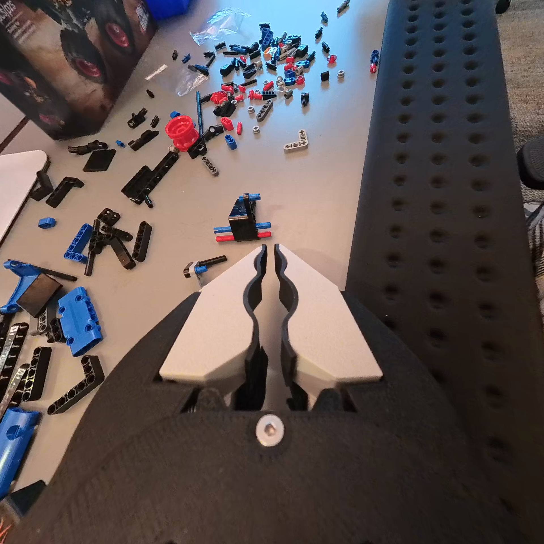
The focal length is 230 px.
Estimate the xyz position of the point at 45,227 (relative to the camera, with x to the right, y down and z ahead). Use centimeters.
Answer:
(-24.3, -4.8, 24.5)

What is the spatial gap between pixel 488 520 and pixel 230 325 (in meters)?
0.07

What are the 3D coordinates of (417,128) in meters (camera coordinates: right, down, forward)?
(0.115, -0.114, 0.180)

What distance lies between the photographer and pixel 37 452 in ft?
0.52

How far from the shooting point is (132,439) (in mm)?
48

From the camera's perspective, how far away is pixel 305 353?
0.07 metres

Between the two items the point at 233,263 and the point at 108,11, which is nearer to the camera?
the point at 233,263

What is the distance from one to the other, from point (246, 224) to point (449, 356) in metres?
0.15

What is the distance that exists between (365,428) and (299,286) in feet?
0.18

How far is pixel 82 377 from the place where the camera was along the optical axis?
0.17 meters

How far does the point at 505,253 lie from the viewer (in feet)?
0.44

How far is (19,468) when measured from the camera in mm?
157

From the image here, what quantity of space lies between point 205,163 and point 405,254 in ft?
0.67

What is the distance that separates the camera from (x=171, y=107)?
293 mm

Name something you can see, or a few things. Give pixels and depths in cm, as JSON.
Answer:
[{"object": "red wheel hub", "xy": [180, 132], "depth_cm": 24.7}]

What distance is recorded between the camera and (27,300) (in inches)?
7.85

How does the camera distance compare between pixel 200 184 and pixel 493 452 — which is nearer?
pixel 493 452

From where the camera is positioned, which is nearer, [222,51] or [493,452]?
[493,452]
